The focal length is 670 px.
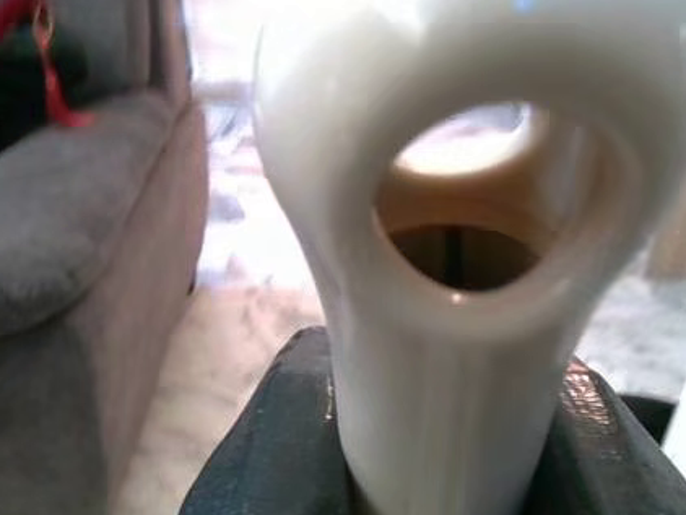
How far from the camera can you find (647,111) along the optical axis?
64mm

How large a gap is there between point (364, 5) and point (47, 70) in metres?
1.00

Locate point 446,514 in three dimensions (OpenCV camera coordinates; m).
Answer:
(0.010, 0.025, 0.063)

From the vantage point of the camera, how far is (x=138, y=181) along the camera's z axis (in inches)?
37.73

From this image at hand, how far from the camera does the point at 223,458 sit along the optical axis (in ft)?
0.23

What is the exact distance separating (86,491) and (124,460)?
0.08 metres

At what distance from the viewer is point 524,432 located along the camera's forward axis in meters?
0.06

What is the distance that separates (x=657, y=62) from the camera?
62 mm

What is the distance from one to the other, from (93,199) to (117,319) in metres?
0.15

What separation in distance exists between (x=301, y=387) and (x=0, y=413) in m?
0.84

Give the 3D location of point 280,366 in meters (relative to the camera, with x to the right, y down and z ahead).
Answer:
(-0.008, 0.014, 0.083)

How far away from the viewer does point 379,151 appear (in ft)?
0.21

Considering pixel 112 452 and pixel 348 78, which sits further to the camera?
pixel 112 452

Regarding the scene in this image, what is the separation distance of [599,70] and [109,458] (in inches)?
35.14

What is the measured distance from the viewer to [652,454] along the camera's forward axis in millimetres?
70

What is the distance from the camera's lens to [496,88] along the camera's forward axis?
6.2 cm

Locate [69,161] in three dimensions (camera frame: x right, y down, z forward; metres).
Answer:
(-0.353, -0.123, 0.883)

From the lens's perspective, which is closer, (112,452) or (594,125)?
(594,125)

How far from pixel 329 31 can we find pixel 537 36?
1.9 cm

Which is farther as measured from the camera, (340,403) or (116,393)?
(116,393)

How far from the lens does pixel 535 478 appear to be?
72mm
